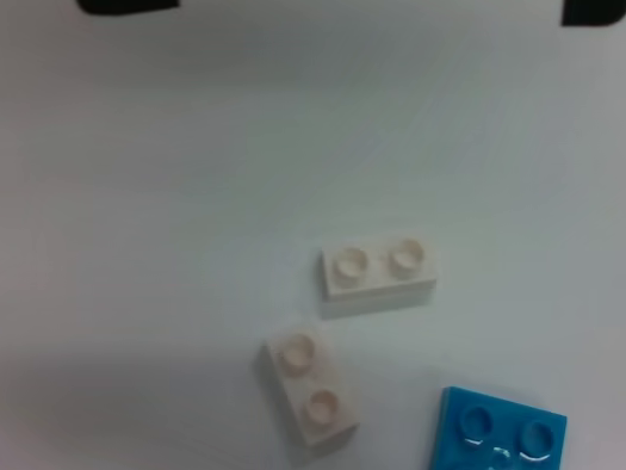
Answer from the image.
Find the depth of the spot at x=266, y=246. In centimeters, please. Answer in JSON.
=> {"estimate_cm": 21.6}
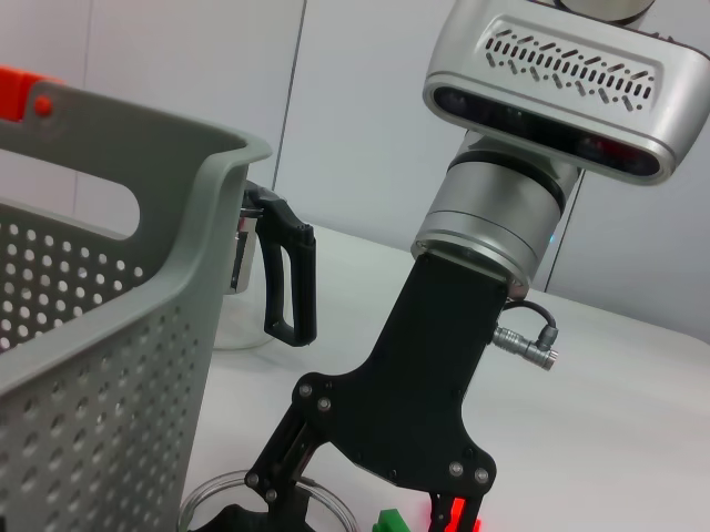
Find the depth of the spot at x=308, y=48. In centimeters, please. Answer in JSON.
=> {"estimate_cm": 84.9}
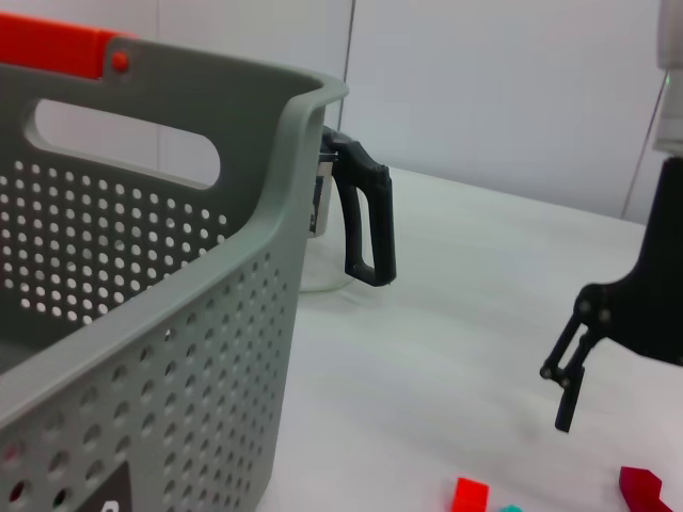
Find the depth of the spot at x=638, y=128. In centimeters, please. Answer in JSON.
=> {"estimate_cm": 77.4}
